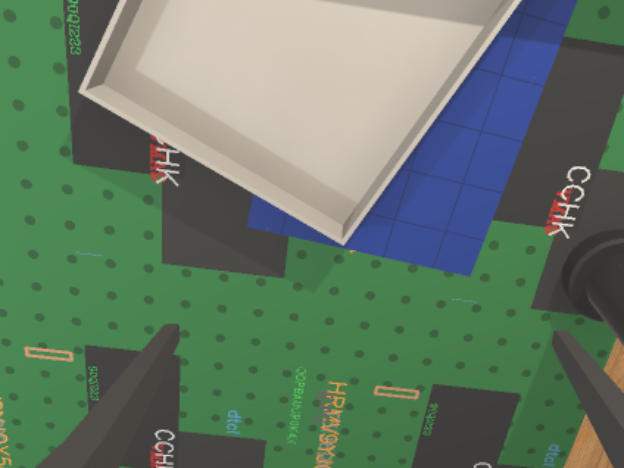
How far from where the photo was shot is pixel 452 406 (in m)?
0.545

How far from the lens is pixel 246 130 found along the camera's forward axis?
42.2 centimetres

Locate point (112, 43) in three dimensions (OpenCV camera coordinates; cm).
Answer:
(-14.9, -14.5, 38.1)

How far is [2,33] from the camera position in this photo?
1.335 ft

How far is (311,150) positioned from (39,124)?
0.230m

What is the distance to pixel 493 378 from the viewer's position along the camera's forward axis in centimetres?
52.4

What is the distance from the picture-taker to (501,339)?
0.502 metres

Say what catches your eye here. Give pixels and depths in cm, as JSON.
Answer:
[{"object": "tray", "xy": [324, 6], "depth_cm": 37.3}]

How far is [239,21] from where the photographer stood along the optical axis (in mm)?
384

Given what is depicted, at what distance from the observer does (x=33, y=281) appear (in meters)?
0.510

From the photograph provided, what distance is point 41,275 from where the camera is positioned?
506 mm

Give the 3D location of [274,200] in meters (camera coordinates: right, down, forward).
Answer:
(-0.030, -0.029, 0.417)
